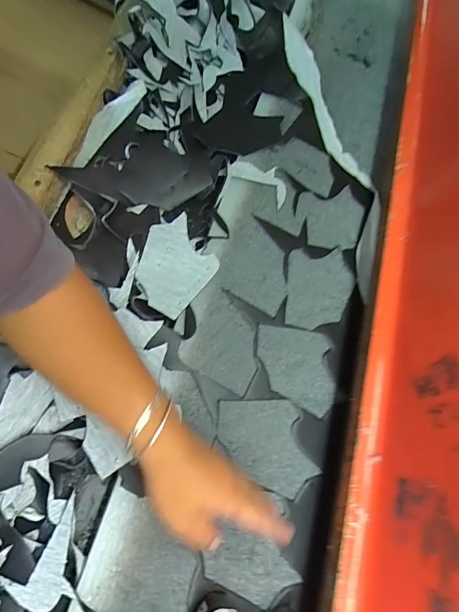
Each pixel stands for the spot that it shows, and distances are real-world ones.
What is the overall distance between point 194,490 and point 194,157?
0.414 meters

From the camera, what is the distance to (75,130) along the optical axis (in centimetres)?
43.1

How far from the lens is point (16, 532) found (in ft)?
1.104

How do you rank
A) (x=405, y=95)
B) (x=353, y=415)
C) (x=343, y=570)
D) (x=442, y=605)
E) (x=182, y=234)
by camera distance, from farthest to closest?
(x=405, y=95) > (x=182, y=234) > (x=353, y=415) > (x=343, y=570) > (x=442, y=605)

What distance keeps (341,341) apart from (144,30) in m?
0.489

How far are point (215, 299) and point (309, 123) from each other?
13.13 inches

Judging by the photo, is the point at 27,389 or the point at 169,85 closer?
the point at 27,389

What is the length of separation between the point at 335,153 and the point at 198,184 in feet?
0.786

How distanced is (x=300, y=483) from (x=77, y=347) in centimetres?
30.0

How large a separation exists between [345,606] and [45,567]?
0.941ft

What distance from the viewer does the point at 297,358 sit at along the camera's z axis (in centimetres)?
45.9

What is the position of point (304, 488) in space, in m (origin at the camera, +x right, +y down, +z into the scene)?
(0.089, 0.216, 0.416)

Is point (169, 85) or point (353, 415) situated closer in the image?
point (353, 415)

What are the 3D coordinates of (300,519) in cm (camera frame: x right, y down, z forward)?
(8.2, 24.4, 40.2)

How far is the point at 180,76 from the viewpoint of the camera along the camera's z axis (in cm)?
51.3

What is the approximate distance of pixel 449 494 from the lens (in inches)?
11.22

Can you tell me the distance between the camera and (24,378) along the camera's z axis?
0.363 metres

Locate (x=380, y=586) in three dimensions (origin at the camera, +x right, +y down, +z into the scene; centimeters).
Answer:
(13.6, 25.3, 31.7)

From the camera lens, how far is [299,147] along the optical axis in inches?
21.43

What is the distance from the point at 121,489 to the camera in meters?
0.358

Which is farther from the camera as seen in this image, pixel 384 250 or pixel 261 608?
pixel 384 250

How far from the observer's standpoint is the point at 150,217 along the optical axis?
472 mm

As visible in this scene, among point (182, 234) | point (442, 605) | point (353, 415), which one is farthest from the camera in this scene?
point (182, 234)
